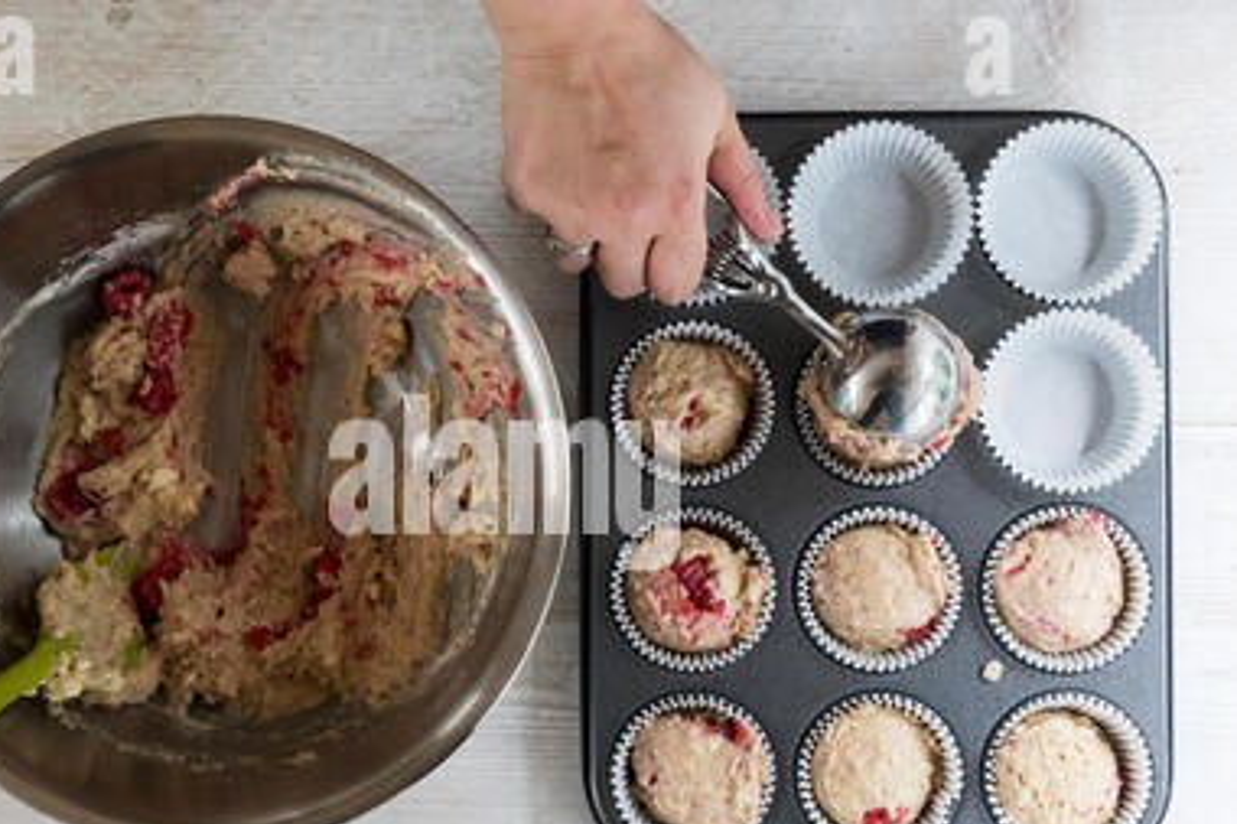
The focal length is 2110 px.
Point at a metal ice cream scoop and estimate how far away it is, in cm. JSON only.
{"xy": [854, 346], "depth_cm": 89.1}
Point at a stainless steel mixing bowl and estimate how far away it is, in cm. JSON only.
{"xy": [1, 548], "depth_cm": 85.5}
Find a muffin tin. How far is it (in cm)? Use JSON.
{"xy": [932, 496], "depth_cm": 92.6}
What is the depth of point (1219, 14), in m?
0.967
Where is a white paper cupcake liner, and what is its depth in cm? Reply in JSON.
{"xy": [880, 213], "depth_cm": 94.8}
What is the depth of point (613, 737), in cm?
92.5
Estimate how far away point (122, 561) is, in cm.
86.9
